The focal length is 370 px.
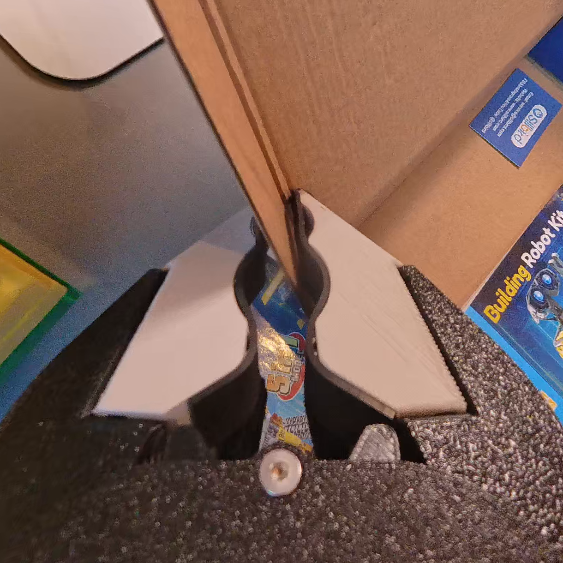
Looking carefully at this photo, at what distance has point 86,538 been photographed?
51 mm

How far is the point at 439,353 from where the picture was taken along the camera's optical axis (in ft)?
0.249

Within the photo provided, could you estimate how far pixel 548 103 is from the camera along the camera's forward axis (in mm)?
289

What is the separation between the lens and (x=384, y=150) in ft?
0.599

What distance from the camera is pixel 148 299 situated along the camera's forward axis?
0.089m

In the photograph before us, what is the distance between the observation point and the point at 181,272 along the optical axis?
96 mm

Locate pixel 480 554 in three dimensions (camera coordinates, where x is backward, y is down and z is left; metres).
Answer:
(-0.049, 0.032, -0.024)

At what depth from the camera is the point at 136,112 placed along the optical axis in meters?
0.213

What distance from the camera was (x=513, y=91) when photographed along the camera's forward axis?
282 millimetres

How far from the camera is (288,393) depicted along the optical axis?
217 millimetres

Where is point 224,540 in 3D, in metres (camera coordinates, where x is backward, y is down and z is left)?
(-0.050, 0.031, 0.007)

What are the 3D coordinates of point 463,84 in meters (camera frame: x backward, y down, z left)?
(-0.204, -0.118, -0.108)
